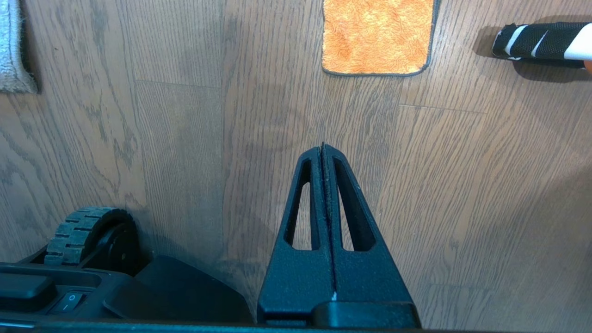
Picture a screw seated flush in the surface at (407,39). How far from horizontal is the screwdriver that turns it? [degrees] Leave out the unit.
89
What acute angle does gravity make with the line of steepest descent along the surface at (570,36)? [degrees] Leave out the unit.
42
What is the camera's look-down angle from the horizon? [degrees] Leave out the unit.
68
